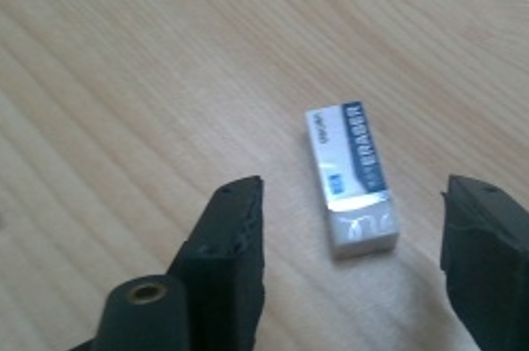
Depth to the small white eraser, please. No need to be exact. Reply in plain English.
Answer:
Roughly 5 inches.
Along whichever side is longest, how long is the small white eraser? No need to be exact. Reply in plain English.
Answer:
It comes to about 2 inches.
